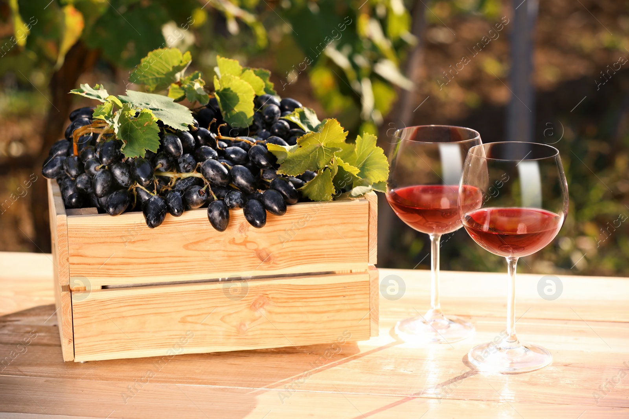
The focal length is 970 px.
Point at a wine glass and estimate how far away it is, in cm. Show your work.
Location: (511, 228)
Edges: (509, 371), (513, 141)
Span in the image = sqrt((513 - 509)^2 + (371 - 141)^2) = 230 px
Actual span ≈ 20.4 cm
Distance = focal length * actual span / span in the image = 970 * 20.4 / 230 = 86.0 cm
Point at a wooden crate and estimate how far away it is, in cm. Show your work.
Location: (214, 280)
Edges: (55, 286), (375, 273)
Span in the image = sqrt((375 - 55)^2 + (286 - 273)^2) = 320 px
Actual span ≈ 30.3 cm
Distance = focal length * actual span / span in the image = 970 * 30.3 / 320 = 91.8 cm
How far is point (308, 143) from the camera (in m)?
0.89
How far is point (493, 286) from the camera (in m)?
1.10
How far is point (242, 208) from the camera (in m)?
0.91
